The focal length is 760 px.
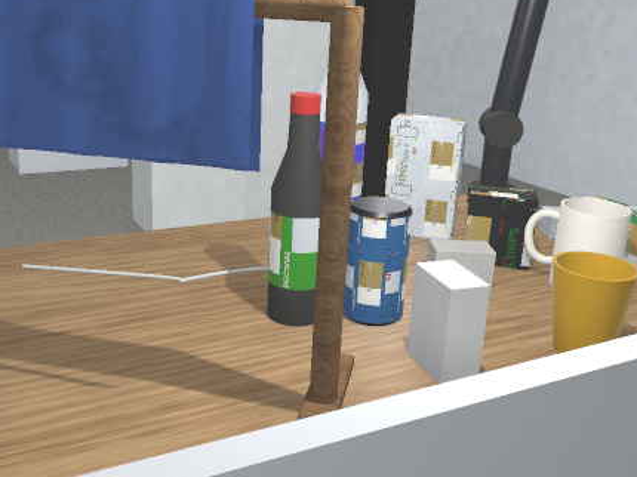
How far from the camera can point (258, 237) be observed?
102.5cm

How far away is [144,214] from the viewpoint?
286.1 centimetres

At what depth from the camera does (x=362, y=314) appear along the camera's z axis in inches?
30.66

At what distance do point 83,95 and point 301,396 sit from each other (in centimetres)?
30.2

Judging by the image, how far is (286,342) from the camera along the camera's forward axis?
738 mm

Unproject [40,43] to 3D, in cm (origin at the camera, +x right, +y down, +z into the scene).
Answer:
(-20.8, -14.6, 55.8)

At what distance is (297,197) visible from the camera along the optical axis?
729 millimetres

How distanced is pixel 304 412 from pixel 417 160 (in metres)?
0.512

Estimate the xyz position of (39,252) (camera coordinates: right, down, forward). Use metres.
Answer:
(-0.345, 0.017, 0.928)

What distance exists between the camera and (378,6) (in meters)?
2.827

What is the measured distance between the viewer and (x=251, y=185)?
2936mm

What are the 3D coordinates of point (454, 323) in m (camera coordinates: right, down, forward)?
(0.117, 0.073, 0.660)

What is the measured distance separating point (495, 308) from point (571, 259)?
11.2cm

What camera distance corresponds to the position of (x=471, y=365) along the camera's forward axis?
682 millimetres

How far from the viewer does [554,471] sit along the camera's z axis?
15.33 inches
